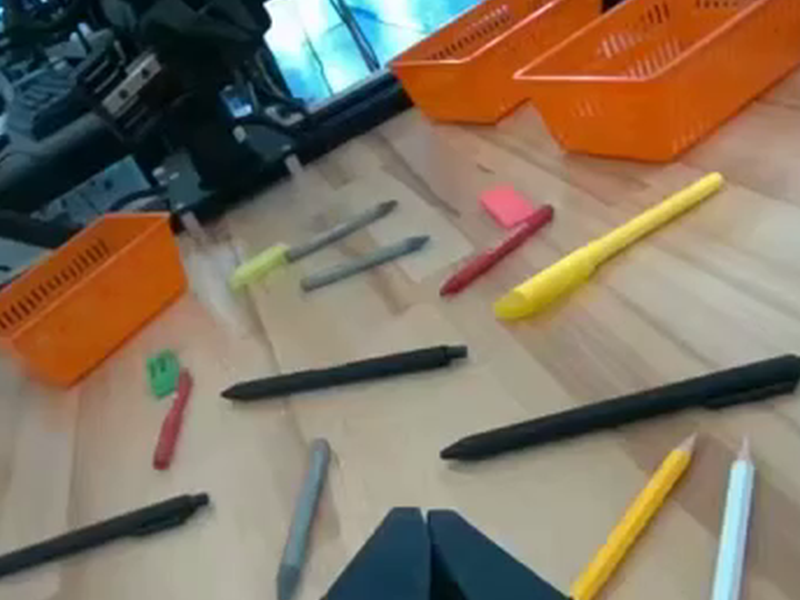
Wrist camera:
Is the grey crayon seen at (296, 552) sitting left or right of the fingertips?
Answer: Left.
Is the red crayon seen at (487, 261) sitting left or right of the fingertips?
Answer: Right.
How far must the end effector move forward until its tips are level with the grey crayon seen at (296, 552)? Roughly is fine. Don't use digits.
Answer: Seventeen centimetres.
